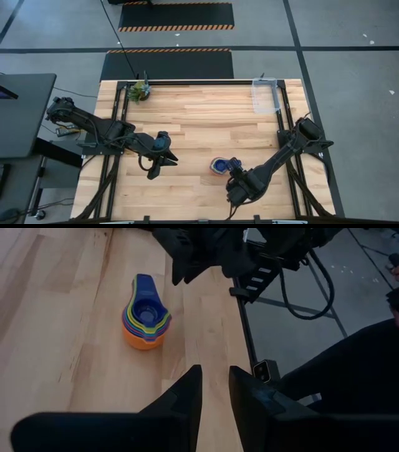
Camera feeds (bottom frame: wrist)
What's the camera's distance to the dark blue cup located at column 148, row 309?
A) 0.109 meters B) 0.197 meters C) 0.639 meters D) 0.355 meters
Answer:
D
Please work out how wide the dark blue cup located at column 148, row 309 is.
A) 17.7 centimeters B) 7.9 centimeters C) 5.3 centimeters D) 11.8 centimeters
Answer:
C
